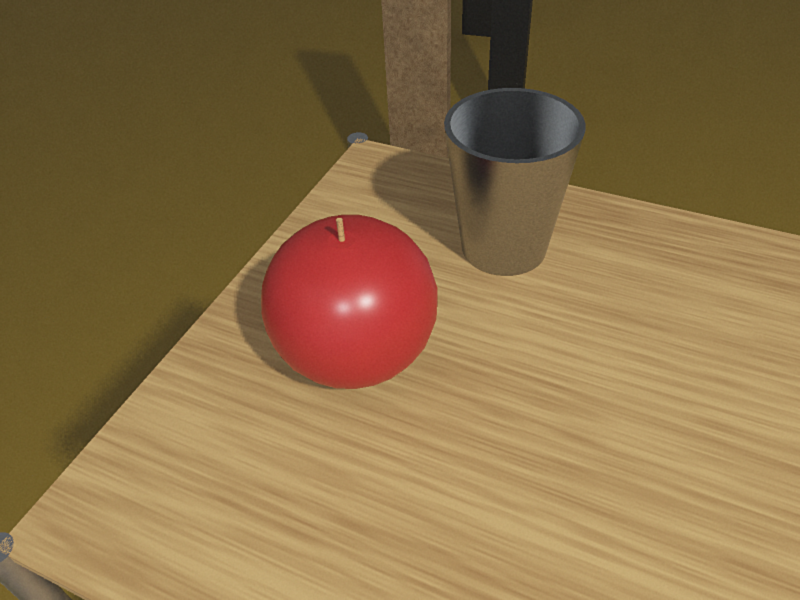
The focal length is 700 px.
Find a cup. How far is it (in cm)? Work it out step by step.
Position in the image: (510, 190)
Opposite edges: (470, 263), (526, 89)
Span in the image = √((526 − 470)² + (263 − 89)²) = 183 px
Actual span ≈ 9.1 cm
Depth = focal length × actual span / span in the image = 700 × 9.1 / 183 = 34.8 cm
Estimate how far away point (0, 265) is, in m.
2.224
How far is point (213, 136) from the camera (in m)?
2.703
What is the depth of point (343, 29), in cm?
331.4
